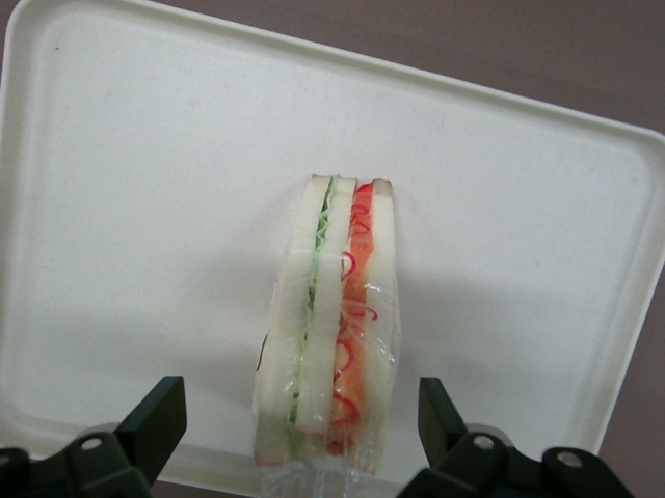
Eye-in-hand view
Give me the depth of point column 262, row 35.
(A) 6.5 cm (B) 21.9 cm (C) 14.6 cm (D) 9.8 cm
B
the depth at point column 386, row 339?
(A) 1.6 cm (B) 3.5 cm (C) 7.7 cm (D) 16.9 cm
D
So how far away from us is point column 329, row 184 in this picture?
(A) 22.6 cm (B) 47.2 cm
A
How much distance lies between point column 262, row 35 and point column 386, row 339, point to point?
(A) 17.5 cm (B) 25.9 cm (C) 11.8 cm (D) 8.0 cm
A
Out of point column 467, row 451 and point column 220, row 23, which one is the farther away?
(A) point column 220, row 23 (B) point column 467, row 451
A
